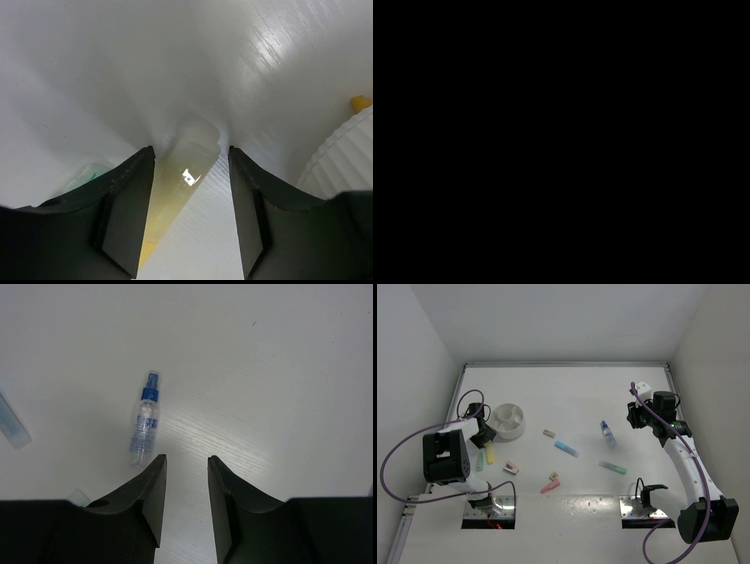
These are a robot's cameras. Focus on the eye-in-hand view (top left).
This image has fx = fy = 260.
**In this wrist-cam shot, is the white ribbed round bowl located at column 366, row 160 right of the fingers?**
Yes.

